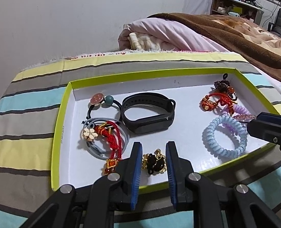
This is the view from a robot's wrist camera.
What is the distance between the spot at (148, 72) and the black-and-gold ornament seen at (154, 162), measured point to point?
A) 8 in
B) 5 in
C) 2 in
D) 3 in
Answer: B)
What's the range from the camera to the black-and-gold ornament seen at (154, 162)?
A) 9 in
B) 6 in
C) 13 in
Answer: B)
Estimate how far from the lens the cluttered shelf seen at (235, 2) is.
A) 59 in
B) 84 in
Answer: A)
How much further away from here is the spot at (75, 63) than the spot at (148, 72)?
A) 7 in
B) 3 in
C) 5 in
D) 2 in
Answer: B)
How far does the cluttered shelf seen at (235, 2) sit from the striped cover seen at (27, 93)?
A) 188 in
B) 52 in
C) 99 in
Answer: C)
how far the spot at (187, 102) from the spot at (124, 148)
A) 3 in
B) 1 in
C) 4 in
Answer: C)
